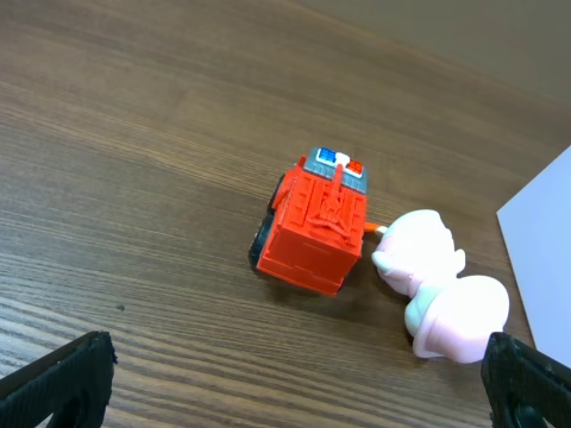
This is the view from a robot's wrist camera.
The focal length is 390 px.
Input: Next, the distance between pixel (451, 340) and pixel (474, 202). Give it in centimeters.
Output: 19.8 cm
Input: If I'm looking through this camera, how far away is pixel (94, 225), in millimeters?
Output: 245 mm
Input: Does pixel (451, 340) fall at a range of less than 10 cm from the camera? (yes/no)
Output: no
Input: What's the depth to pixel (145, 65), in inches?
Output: 14.2 in
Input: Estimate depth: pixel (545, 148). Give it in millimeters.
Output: 493 mm
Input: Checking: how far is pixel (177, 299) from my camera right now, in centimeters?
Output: 23.0 cm
